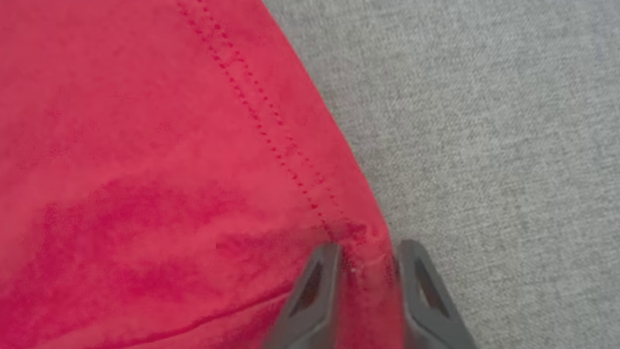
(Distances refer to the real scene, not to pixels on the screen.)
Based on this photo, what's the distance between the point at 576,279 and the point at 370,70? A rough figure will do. Taking depth into account, the point at 576,279 and the point at 370,70 are 3 in apart.
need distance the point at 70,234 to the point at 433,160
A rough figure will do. The distance of the point at 70,234 from the point at 433,160 is about 4 in.
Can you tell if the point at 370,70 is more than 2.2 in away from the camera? Yes
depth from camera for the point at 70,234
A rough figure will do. From the lens, the point at 70,234 is about 4 in away.
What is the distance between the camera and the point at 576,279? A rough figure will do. From the viewpoint of this photo, the point at 576,279 is 4 in away.
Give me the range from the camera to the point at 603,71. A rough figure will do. The point at 603,71 appears at a camera distance of 4 in.
